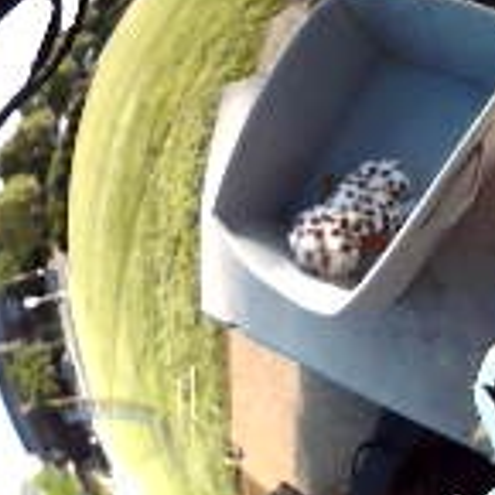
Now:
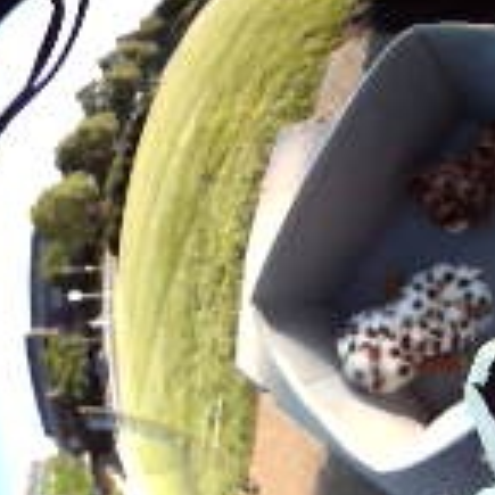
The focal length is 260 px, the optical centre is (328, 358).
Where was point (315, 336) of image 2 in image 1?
[269, 232]
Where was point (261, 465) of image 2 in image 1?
[241, 428]
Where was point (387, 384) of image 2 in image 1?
[333, 261]
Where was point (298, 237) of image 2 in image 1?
[248, 156]
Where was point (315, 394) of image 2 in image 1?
[274, 276]
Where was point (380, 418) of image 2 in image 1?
[329, 288]
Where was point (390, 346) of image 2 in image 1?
[332, 228]
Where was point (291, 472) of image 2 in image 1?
[271, 427]
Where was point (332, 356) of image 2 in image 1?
[285, 248]
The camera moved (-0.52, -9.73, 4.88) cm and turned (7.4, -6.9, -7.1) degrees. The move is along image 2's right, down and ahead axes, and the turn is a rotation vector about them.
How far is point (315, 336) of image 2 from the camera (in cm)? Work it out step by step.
Same point in image 1: (269, 232)
Lens distortion: too large to triangulate
Depth ≈ 30.9 cm
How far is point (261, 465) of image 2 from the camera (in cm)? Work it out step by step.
Same point in image 1: (241, 428)
Lens distortion: too large to triangulate
Depth ≈ 174.9 cm
